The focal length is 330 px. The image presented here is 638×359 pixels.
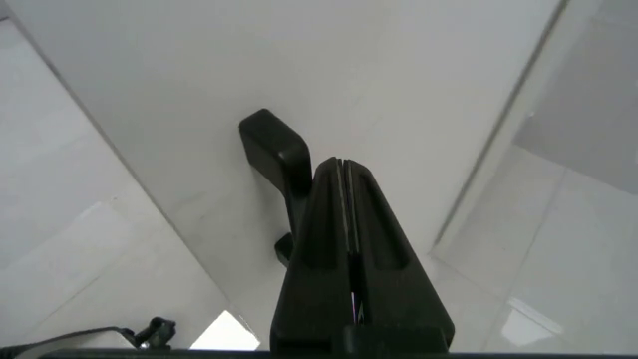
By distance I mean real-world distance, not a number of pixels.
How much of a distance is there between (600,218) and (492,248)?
337 millimetres

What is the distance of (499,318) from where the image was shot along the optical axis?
28.23 inches

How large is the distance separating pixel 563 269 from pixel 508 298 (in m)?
0.17

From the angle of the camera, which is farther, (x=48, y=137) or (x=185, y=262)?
(x=48, y=137)

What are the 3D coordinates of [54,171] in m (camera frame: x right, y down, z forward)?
(-0.856, -0.028, 1.047)

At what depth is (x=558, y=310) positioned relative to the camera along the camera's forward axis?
72.7cm

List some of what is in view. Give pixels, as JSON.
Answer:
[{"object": "black door handle", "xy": [271, 150]}]

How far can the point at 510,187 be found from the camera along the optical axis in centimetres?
96.3

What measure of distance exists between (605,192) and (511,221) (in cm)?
31.7

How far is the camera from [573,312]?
723 millimetres

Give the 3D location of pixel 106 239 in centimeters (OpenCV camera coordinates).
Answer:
(-56.7, 16.1, 86.5)

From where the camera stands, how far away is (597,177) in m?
0.93

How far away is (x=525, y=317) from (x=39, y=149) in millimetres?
1537

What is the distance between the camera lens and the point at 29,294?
0.77 metres

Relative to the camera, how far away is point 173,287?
0.77 metres

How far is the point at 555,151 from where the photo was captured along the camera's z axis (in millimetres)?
966

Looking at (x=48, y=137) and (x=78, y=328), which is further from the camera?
(x=48, y=137)
